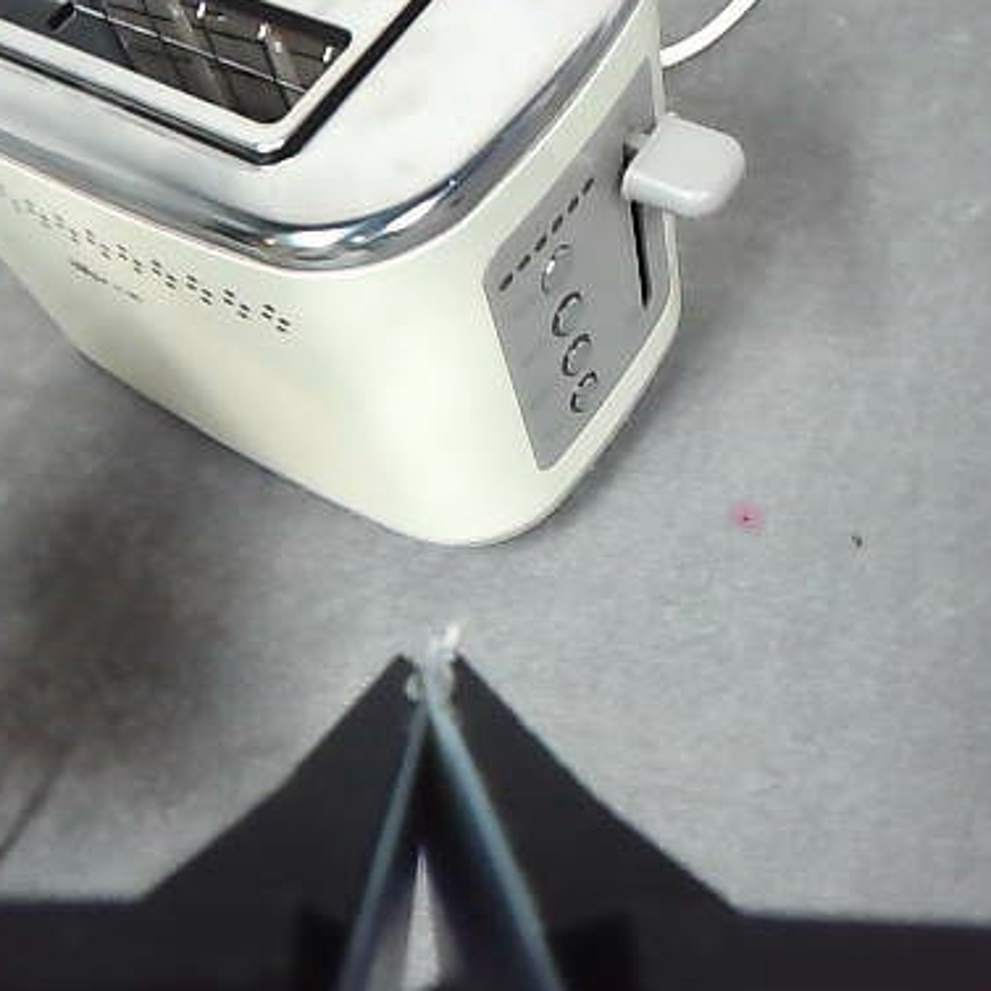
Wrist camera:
Q1. aligned with the button seen at 569,314 within 1 in?
A1. nope

Q2. aligned with the toaster seen at 300,164 within 0.95 in?
A2. nope

Q3. Ignoring left-right and up-down, how far ahead of the fingers along the gripper's pointing direction is the button seen at 569,314?
A3. Close to 8.8 in.

Q4. What's the approach distance from the fingertips to the toaster seen at 300,164?
A4. Around 7.2 in forward.

